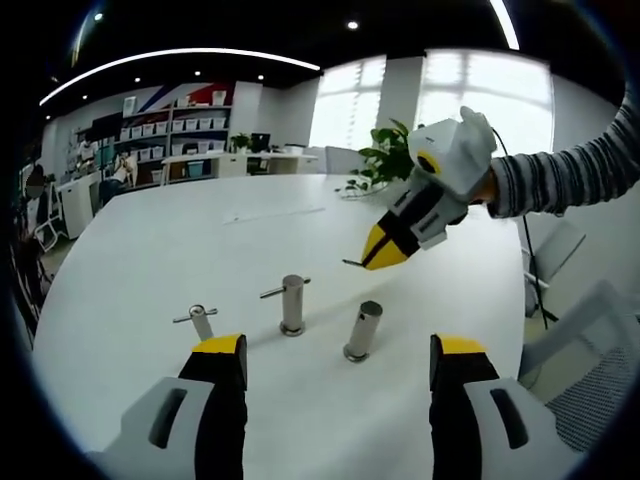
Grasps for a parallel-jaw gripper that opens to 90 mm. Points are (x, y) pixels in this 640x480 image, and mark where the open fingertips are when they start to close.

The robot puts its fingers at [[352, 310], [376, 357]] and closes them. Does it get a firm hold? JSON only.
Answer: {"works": true}

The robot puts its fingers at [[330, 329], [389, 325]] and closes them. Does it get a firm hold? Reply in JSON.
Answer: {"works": true}

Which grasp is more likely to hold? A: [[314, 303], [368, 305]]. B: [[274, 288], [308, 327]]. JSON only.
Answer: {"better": "B", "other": "finger_hits_object"}

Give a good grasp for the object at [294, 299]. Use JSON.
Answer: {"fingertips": [[259, 305], [317, 305]]}

